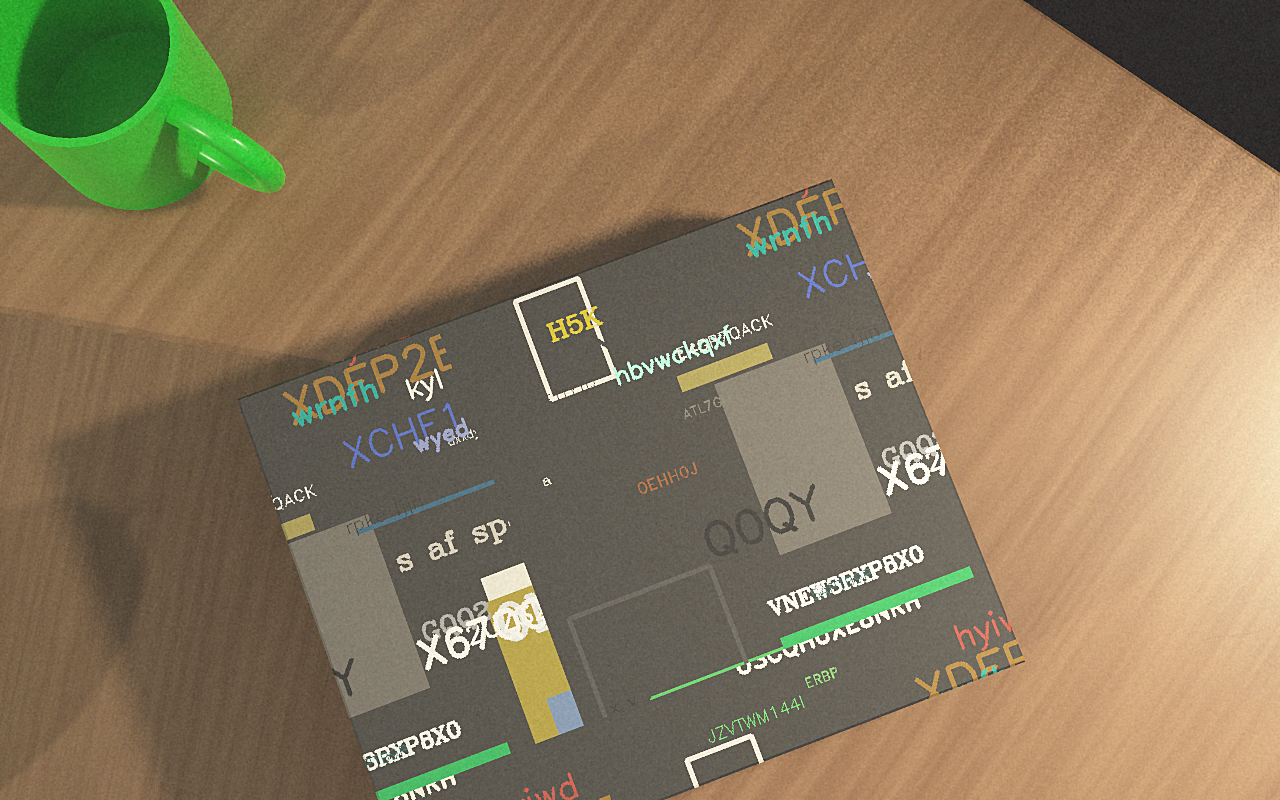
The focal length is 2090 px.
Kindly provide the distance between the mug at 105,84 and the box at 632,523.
About 261 mm.

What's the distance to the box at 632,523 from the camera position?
About 679 mm.

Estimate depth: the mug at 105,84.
About 763 mm.

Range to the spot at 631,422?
About 684 mm.

